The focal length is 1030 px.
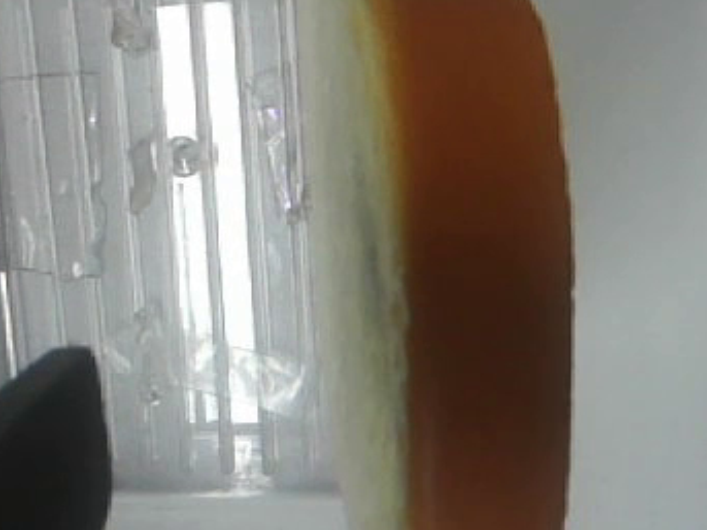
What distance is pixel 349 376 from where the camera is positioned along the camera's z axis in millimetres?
174

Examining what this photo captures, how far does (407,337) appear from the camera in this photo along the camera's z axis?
0.121 metres

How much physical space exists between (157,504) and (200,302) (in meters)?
0.059

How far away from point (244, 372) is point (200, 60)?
0.082 m

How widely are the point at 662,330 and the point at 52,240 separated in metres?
0.156

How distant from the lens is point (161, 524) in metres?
0.293

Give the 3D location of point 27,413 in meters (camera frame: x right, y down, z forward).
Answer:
(-0.031, 0.014, 0.103)

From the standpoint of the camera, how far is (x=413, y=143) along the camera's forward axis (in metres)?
0.116

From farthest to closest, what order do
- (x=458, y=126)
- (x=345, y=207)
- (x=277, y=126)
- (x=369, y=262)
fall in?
(x=277, y=126) > (x=345, y=207) > (x=369, y=262) > (x=458, y=126)

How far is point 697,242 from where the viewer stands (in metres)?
0.247

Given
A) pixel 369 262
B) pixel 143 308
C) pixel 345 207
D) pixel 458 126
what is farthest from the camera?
pixel 143 308

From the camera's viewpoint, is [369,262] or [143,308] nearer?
[369,262]

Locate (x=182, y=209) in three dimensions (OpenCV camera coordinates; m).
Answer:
(-0.043, -0.014, 0.263)

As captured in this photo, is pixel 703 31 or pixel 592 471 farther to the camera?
pixel 592 471

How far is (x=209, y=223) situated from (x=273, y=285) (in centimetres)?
2.3

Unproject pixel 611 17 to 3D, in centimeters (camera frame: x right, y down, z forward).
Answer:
(6.0, -5.7, 23.3)

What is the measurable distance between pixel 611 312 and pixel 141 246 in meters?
0.120

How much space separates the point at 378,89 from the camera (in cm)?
12.2

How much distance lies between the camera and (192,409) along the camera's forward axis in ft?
0.921

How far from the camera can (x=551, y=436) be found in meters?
0.123

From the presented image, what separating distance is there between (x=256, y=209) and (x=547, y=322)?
151 millimetres

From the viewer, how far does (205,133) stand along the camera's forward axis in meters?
0.256

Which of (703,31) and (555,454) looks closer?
(555,454)
